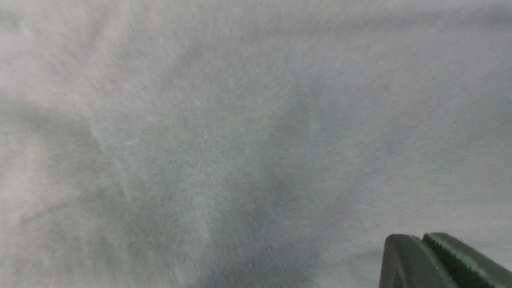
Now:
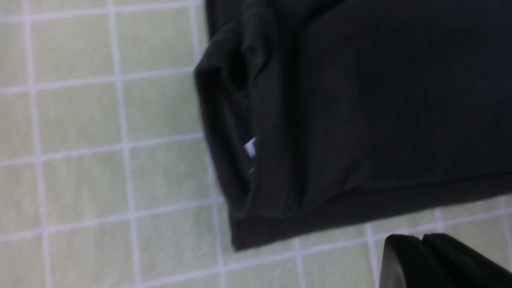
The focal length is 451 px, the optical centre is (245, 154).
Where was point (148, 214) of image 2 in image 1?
out of view
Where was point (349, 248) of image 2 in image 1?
out of view
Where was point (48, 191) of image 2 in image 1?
out of view
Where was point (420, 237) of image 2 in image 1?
on the gripper
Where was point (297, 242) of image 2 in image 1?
out of view
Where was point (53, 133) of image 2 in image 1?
out of view
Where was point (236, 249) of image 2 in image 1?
out of view
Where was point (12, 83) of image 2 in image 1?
out of view
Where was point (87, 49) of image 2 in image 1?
out of view
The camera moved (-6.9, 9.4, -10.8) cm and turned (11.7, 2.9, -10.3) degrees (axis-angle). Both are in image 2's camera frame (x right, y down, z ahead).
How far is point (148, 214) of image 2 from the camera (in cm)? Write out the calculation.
Match in image 1: out of view, so can't triangulate
Depth by eye ~ 26.4 cm
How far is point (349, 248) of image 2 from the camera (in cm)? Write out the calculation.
Match in image 1: out of view, so can't triangulate
Depth by eye ~ 28.4 cm
